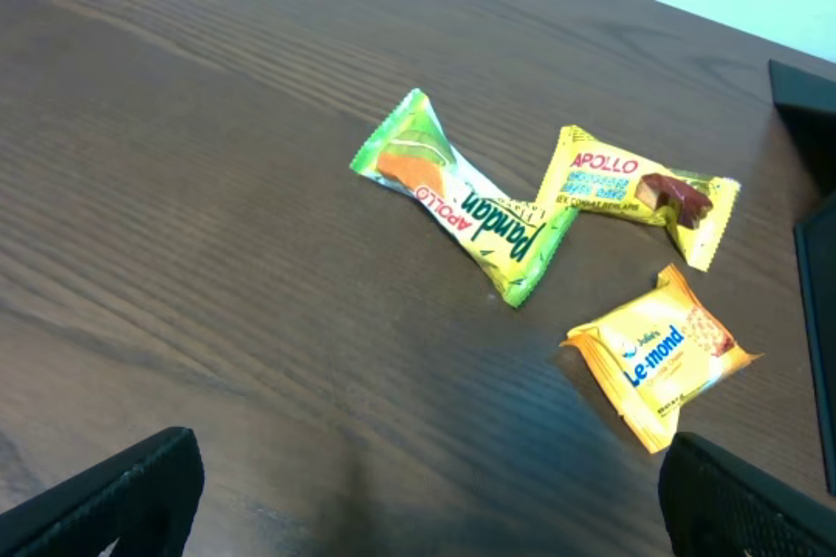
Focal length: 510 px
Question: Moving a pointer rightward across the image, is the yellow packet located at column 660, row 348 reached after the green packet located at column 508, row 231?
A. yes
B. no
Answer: A. yes

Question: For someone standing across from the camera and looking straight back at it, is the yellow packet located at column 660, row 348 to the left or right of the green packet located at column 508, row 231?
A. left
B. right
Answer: A. left

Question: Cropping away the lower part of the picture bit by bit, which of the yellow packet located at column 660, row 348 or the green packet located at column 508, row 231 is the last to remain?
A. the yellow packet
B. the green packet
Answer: B. the green packet

